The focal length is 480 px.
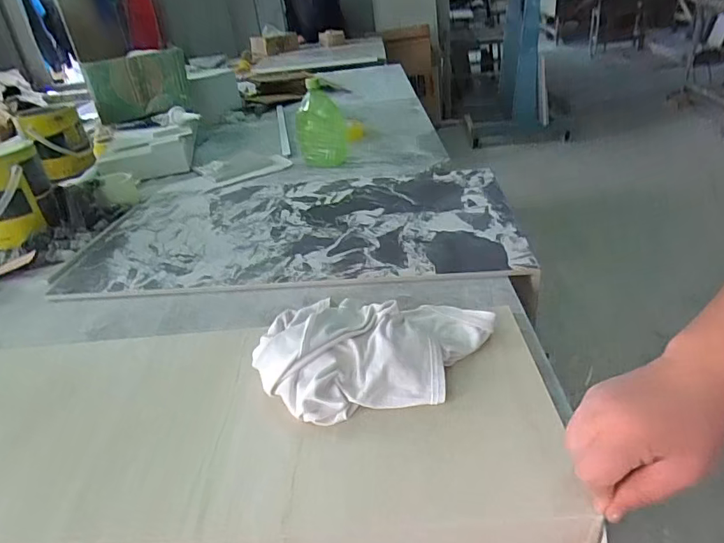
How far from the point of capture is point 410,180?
0.98m

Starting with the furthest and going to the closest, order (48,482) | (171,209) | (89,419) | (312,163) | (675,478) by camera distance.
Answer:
1. (312,163)
2. (171,209)
3. (89,419)
4. (48,482)
5. (675,478)

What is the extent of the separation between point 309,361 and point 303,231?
38.6 cm

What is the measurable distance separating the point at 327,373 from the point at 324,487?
0.331 ft

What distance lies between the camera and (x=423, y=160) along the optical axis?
108.6 centimetres

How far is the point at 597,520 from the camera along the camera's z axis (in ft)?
1.17

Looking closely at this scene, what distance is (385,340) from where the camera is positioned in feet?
1.56

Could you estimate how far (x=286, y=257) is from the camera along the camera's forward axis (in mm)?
747

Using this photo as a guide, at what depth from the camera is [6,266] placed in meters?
0.79

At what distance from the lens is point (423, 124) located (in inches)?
52.16

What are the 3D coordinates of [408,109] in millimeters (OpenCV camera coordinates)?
(148, -510, 1527)

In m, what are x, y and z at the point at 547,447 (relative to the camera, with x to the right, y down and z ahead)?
(0.158, 0.150, 0.412)

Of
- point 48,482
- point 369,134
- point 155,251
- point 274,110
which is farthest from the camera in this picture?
point 274,110

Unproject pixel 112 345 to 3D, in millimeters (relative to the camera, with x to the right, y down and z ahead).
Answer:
(-308, 91, 598)

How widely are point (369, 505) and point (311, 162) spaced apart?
0.87m

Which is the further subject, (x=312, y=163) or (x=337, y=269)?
(x=312, y=163)

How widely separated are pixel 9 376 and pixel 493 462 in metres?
0.55

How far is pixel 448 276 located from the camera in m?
0.66

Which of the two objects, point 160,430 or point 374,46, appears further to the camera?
point 374,46

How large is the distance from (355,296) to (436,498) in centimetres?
31.7

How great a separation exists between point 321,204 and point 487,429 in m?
0.58

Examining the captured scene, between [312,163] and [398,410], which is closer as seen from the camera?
[398,410]

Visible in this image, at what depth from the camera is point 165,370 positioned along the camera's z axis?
55.4 centimetres
